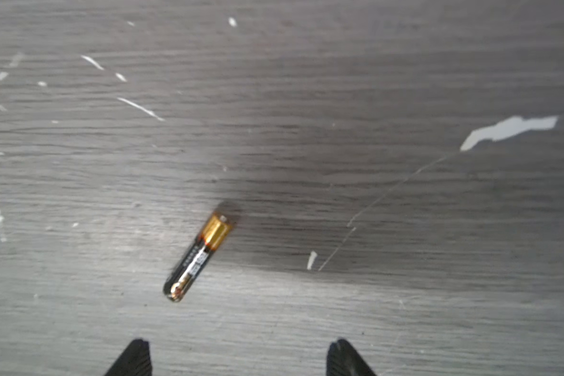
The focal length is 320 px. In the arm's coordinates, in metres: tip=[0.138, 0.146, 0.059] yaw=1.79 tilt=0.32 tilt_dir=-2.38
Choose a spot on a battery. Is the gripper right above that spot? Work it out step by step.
Battery: at (218, 225)
Where the gripper would land: (256, 267)
Error right in the image: about -0.016 m
Error up in the image: about 0.021 m
Image right, in the arm's axes = (cos(yaw), sin(yaw)) = (cos(1.79), sin(1.79)) = (-0.217, 0.976)
Image up, in the arm's axes = (-sin(yaw), cos(yaw)) = (-0.976, -0.217)
Move = error right * image right + error up * image up = -0.016 * (-0.217, 0.976) + 0.021 * (-0.976, -0.217) = (-0.017, -0.020) m
Goal = tip + move = (0.138, 0.146) + (-0.017, -0.020) = (0.121, 0.126) m
Length of the move = sqrt((-0.017)^2 + (-0.020)^2) = 0.026 m
Lined up (within 0.02 m)? 0.026 >= 0.02, so no
